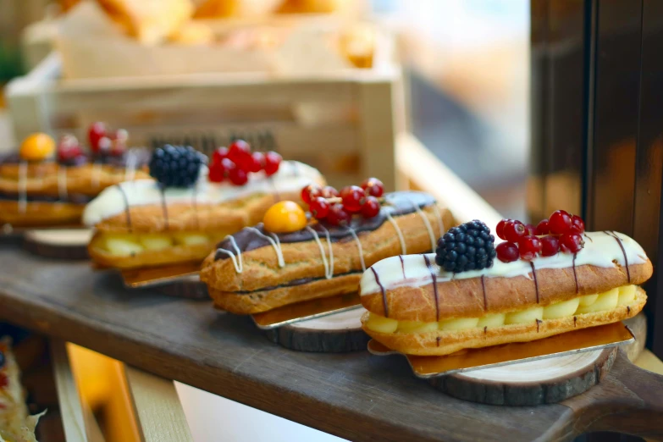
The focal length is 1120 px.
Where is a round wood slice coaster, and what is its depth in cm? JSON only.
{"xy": [530, 379], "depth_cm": 52.0}
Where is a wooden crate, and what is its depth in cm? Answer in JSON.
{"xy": [229, 111], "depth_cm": 86.0}
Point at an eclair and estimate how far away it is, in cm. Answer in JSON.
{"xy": [502, 291], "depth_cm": 53.4}
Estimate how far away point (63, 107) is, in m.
0.865
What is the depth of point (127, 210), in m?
0.656
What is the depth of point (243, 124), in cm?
85.4
